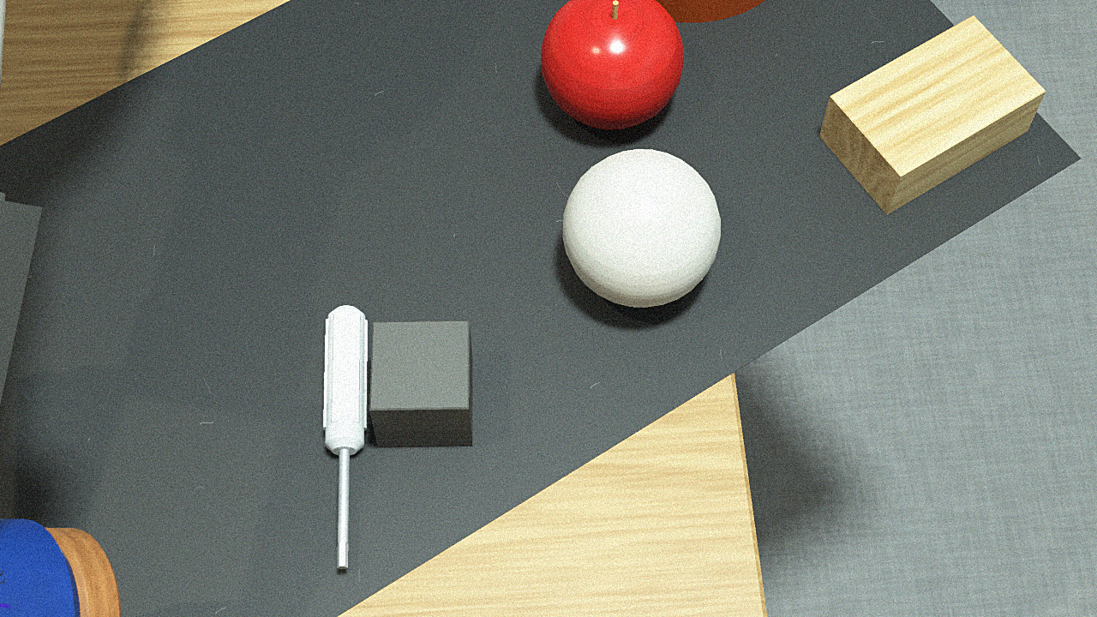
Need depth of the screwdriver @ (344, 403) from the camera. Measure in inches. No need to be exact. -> 27 inches
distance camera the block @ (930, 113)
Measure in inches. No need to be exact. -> 29 inches
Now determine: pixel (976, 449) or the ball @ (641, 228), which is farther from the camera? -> pixel (976, 449)
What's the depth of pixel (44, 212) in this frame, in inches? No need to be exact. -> 29 inches
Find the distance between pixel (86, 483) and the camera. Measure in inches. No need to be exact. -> 27 inches
